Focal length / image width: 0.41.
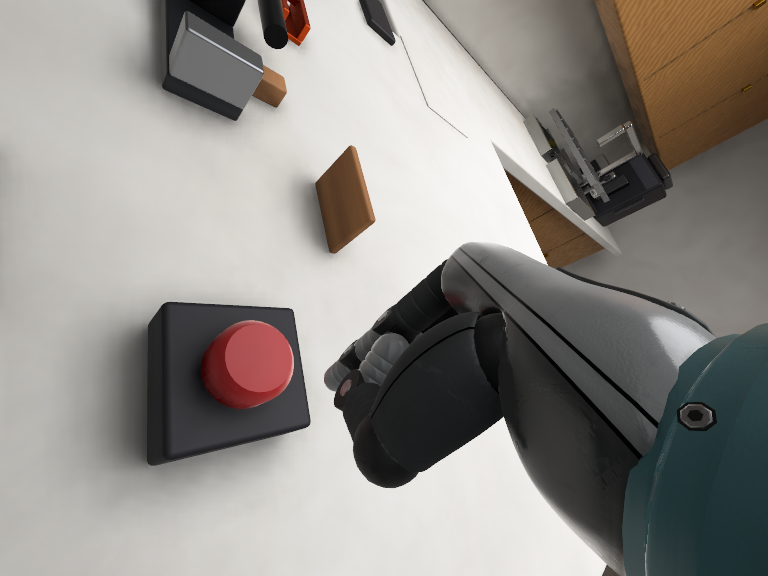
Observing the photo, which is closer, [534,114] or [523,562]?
[523,562]

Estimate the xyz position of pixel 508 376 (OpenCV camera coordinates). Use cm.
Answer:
(2.7, 1.9, 7.2)

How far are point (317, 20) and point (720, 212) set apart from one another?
371.5 centimetres

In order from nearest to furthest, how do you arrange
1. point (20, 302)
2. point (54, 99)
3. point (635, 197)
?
1. point (20, 302)
2. point (54, 99)
3. point (635, 197)

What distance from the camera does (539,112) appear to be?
2222mm

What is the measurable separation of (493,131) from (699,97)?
1.675 meters

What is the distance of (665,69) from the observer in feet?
5.646

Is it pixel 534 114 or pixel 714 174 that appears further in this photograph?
pixel 714 174

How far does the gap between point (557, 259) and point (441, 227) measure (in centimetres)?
290.5

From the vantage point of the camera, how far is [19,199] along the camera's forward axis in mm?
206

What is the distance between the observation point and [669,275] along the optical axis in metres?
3.032

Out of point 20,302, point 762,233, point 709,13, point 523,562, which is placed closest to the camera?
point 20,302

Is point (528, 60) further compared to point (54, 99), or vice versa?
point (528, 60)

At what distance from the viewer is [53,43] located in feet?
0.857

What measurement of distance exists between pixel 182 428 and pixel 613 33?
7.543 feet

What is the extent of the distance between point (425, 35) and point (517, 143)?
0.667 meters

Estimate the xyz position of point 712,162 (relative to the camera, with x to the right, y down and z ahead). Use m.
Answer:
(2.844, -1.086, 2.902)

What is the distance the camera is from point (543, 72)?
1935 mm

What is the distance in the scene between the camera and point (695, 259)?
9.583 ft

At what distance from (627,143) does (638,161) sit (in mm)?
494

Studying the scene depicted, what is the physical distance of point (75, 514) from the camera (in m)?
0.169

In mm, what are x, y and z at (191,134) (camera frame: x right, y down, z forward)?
(-181, -144, 316)

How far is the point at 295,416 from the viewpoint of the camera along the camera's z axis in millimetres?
228
